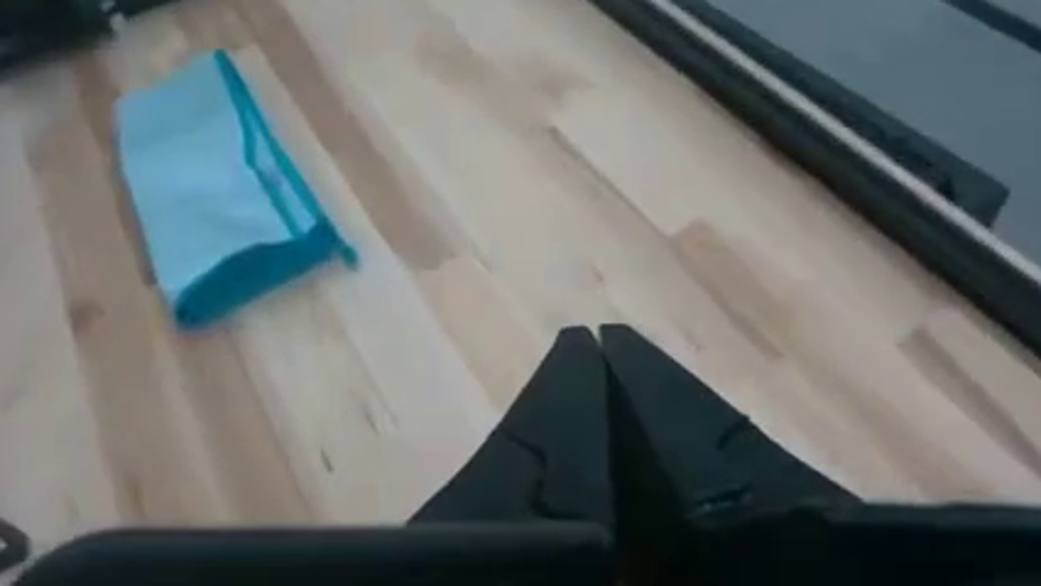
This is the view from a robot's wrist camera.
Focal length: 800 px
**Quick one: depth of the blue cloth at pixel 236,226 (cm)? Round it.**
46 centimeters.

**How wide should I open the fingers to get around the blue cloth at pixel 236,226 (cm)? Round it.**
9 centimeters.

